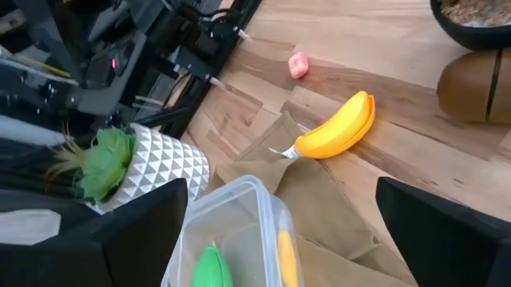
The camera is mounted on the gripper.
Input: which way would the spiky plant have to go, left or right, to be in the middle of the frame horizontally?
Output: Right.
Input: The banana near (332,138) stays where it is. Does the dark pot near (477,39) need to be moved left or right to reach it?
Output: Left.
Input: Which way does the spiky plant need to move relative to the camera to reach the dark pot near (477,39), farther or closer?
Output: Closer.
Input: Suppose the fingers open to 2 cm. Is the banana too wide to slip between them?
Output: Yes.
